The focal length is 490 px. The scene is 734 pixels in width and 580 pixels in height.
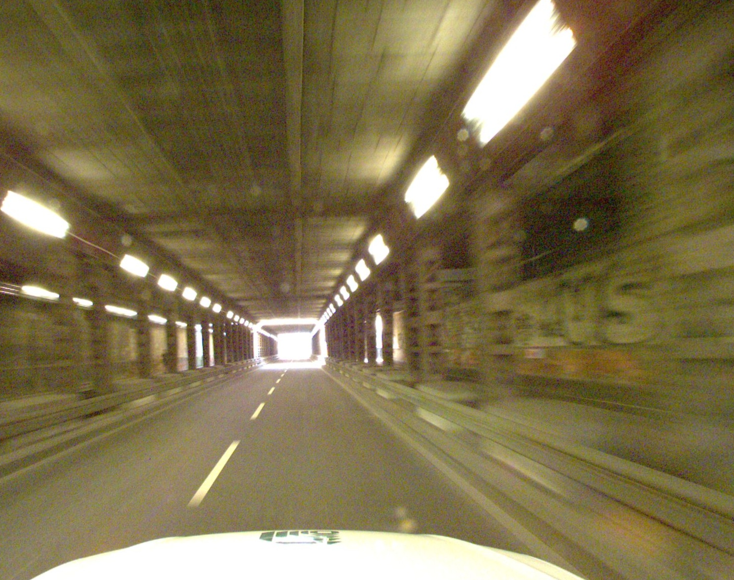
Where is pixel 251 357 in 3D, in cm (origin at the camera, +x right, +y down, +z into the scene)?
(-1164, 655, 4667)

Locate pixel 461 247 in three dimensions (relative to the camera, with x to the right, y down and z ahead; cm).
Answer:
(294, -134, 1704)

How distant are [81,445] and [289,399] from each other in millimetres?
7260

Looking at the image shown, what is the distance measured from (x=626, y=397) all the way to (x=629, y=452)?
24.9 ft

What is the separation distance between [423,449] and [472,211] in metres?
3.54

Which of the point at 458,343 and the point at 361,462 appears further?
the point at 458,343

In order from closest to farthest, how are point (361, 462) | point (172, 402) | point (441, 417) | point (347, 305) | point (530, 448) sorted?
point (530, 448), point (361, 462), point (441, 417), point (172, 402), point (347, 305)

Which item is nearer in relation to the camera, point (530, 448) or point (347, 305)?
point (530, 448)

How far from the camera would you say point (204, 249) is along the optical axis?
577 inches

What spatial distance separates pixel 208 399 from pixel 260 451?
889 cm

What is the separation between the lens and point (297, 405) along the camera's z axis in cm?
1280

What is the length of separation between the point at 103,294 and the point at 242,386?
34.3 feet

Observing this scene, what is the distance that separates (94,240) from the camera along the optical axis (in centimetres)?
1090

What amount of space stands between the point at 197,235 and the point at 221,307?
15.5 meters

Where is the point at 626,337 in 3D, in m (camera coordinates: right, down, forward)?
(6.90, 1.36, 14.45)

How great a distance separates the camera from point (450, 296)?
29.4m

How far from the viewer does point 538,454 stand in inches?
186

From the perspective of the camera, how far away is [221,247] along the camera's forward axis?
580 inches

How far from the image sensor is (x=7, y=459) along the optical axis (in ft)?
19.4

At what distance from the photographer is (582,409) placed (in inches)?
205

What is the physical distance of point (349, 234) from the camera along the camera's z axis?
14.2m

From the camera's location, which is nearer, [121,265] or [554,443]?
[554,443]

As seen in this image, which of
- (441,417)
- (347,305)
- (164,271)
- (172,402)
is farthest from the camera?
(347,305)
